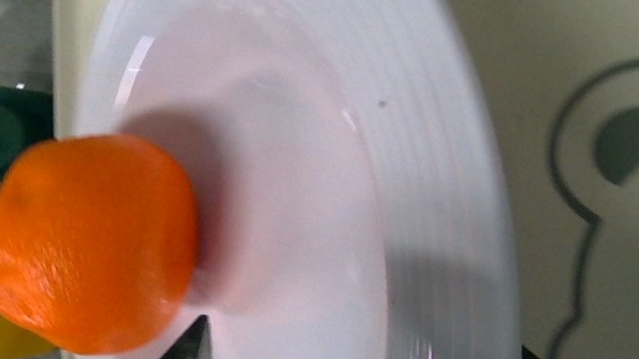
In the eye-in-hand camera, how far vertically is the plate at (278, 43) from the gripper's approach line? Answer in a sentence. In the tool frame, the up-or-down offset from the tool line to the plate at (278, 43) is 2.4cm up.
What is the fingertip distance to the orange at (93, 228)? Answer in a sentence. The orange at (93, 228) sits 9.7cm from the gripper's fingertips.
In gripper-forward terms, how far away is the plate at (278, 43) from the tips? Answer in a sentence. The approach depth from the fingertips to the plate at (278, 43) is about 9.1cm.
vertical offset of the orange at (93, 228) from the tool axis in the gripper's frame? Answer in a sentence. In gripper coordinates, the vertical correction needed to align with the orange at (93, 228) is 2.5cm down.
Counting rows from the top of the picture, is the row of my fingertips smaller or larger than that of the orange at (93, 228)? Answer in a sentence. The row number is larger for the fingertips.
